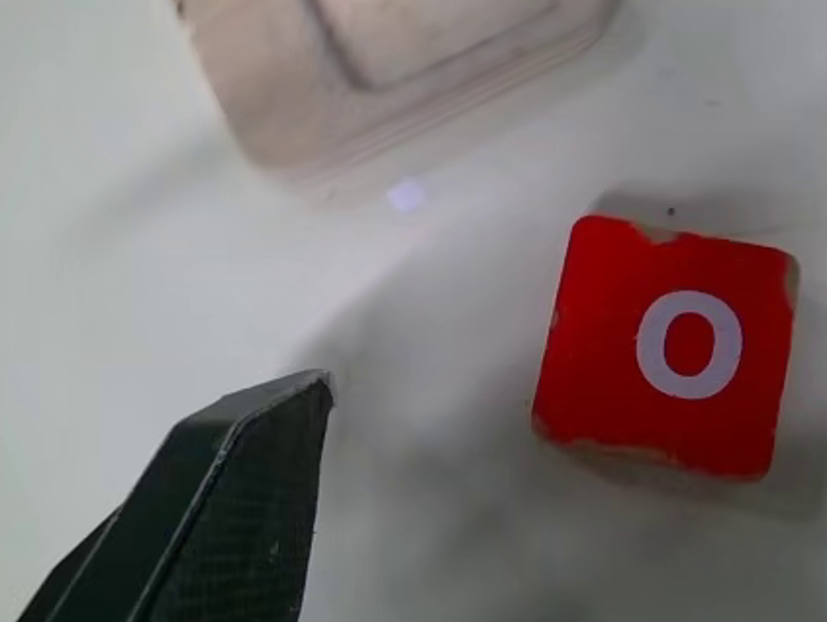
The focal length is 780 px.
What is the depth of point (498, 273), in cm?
13.0
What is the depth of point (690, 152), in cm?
13.3
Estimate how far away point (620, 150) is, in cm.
13.4
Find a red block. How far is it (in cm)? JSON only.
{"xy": [665, 363], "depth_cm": 10.5}
